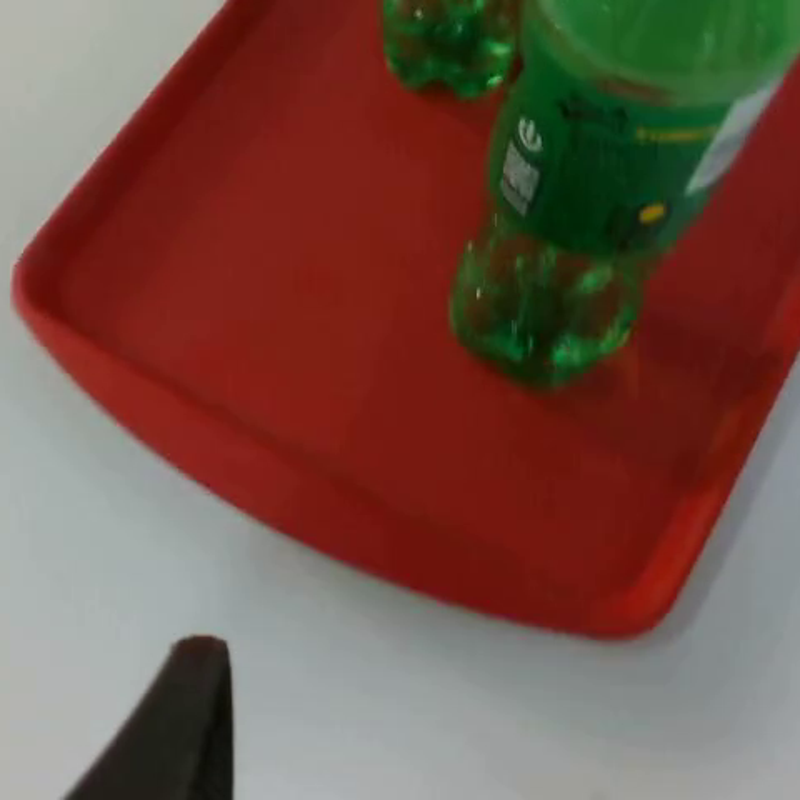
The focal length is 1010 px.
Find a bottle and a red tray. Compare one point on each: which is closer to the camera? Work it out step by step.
Bottle: at (637, 100), depth ~ 22.1 cm
Red tray: at (240, 275), depth ~ 37.7 cm
Compare the depths: 22.1 < 37.7
Closer: bottle
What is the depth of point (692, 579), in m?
0.33
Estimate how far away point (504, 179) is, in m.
0.27
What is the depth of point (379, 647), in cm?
32.9
